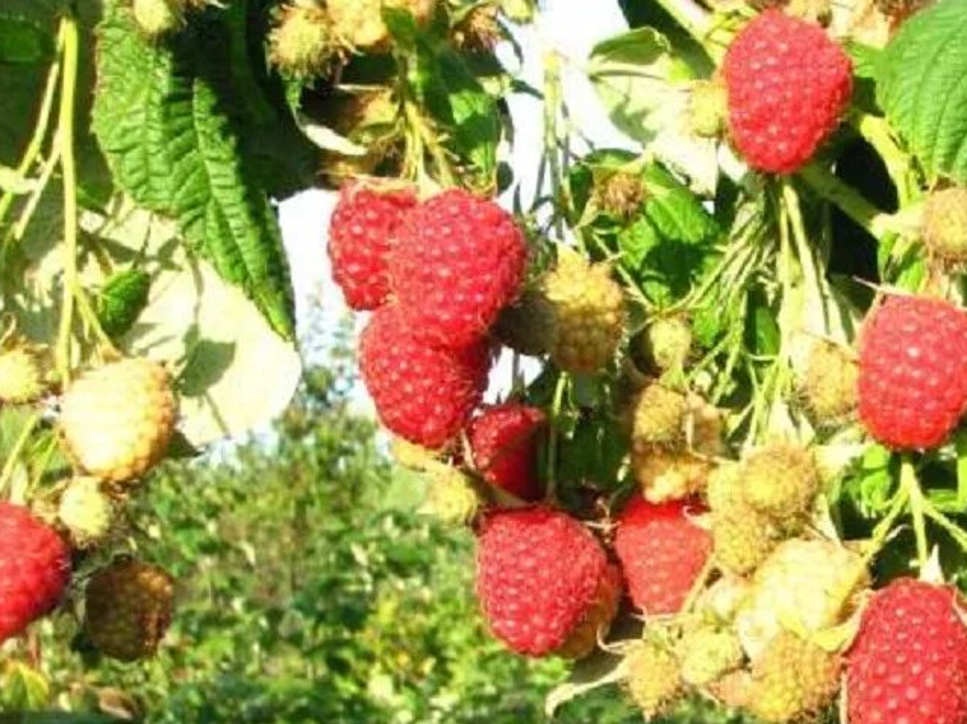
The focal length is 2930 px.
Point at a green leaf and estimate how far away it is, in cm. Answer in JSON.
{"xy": [191, 158], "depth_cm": 42.4}
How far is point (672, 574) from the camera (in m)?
0.430
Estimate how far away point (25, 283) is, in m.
0.431
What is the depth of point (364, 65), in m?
0.431
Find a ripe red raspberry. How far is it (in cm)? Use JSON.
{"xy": [913, 676], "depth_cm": 38.7}
